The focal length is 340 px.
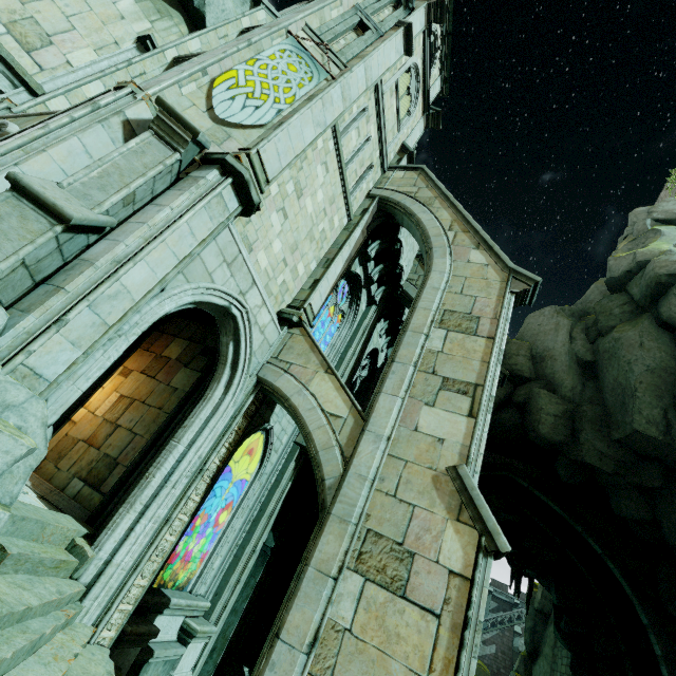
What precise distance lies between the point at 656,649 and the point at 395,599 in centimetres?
1649

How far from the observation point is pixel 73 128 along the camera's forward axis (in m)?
5.11

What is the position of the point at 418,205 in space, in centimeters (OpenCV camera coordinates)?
(281, -461, 1175)

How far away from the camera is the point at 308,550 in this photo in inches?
227

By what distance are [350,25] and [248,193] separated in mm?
8419

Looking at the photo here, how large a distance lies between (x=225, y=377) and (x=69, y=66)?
29.7ft

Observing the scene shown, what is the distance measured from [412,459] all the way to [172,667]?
7487 millimetres

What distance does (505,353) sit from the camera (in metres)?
19.1

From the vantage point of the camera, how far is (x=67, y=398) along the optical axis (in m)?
4.65

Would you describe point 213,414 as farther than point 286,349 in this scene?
No

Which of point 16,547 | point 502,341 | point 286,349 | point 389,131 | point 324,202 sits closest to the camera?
point 16,547

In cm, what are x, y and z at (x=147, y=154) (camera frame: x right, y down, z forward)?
(-309, -297, 548)

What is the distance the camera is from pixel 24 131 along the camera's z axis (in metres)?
5.02

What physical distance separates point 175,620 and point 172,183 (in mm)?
9647

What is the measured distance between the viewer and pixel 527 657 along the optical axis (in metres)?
29.3

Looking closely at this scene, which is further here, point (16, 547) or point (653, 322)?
point (653, 322)

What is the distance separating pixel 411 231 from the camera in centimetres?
1177

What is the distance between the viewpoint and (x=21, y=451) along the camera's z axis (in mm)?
3551

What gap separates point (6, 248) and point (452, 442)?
283 inches

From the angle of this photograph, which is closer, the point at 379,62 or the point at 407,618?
the point at 407,618

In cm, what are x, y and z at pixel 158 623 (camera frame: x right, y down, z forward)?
(-394, 629, 744)

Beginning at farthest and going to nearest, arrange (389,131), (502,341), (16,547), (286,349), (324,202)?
(389,131) → (324,202) → (286,349) → (502,341) → (16,547)

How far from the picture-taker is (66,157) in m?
4.99
